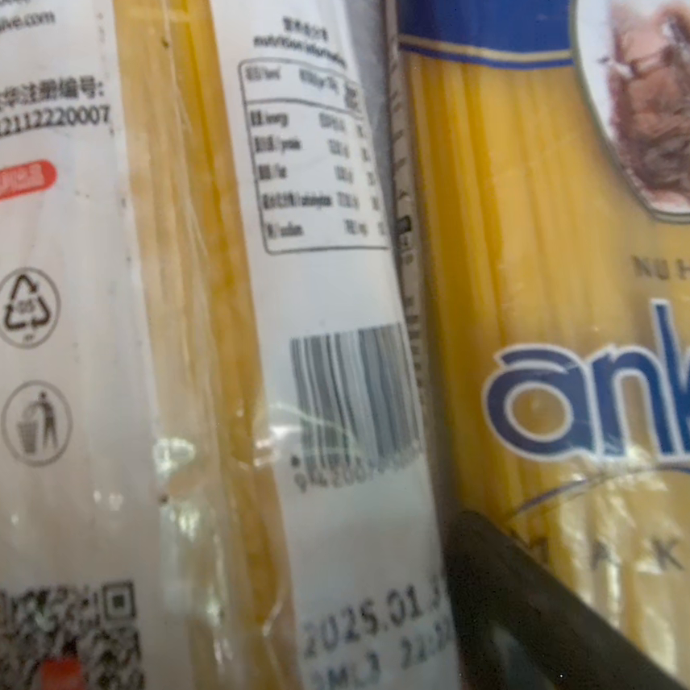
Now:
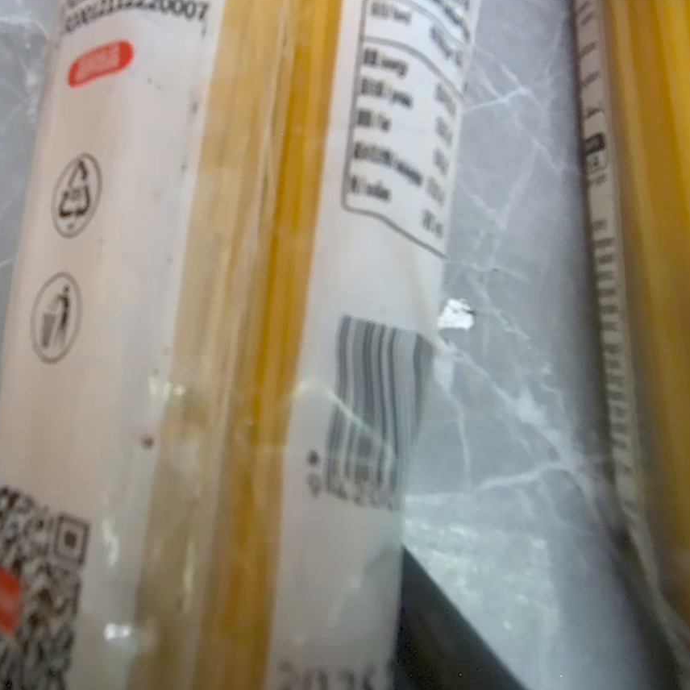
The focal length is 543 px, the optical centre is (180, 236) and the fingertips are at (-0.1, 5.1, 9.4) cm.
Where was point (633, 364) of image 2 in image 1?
[436, 435]
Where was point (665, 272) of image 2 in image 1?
[456, 354]
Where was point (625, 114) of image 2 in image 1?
[425, 202]
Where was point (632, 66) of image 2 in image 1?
[429, 158]
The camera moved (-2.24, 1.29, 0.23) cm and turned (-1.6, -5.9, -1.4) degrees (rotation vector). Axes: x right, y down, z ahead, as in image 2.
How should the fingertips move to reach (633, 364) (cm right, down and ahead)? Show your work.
Match in image 1: (436, 435)
Lens distortion: small
With the camera's turn undone = (436, 435) rotated by (1.6, 5.9, 1.4) degrees = (500, 436)
Disparity in x = 500 - 633 = -133 px
Pixels from centre = 500 - 180 = 320 px
Depth = (focal length * move right - pixels from centre * move ahead) / disparity = (543 * (-2.24) - 320 * 0.23) / (-133) = (-1216.32 - 73.6) / (-133) = -1289.92 / (-133) = 9.7 cm
Right of the camera: about 8.1 cm
Down from the camera: about 2.1 cm
From the fingertips = (right, down, depth) - fingertips = (8.1, 2.1, 9.7) - (-0.1, 5.1, 9.4) = (8.2, -3.0, 0.3) cm
If I closed now, would that point be between the fingertips? no
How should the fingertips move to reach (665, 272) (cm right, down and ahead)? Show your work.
Match in image 1: (456, 354)
Lens distortion: small
With the camera's turn undone = (456, 354) rotated by (1.6, 5.9, 1.4) degrees = (526, 353)
Disparity in x = 526 - 665 = -139 px
Pixels from centre = 526 - 180 = 346 px
Depth = (focal length * move right - pixels from centre * move ahead) / disparity = (543 * (-2.24) - 346 * 0.23) / (-139) = (-1216.32 - 79.58) / (-139) = -1295.9 / (-139) = 9.3 cm
Right of the camera = (x - centre x) * depth / focal length = (665 - 180) * 9.3 / 543 = 8.3 cm
Down from the camera = (y - centre y) * depth / focal length = (272 - 236) * 9.3 / 543 = 0.6 cm
From the fingertips = (right, down, depth) - fingertips = (8.3, 0.6, 9.3) - (-0.1, 5.1, 9.4) = (8.4, -4.5, -0.1) cm
If I closed now, would that point be between the fingertips? no
